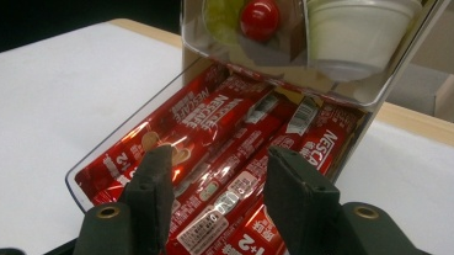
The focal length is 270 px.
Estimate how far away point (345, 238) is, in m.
0.06
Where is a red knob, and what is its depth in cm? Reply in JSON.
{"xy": [261, 19], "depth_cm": 11.9}
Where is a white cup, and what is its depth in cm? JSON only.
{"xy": [358, 30], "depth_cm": 12.2}
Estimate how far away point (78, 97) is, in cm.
31.4
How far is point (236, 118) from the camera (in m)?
0.17
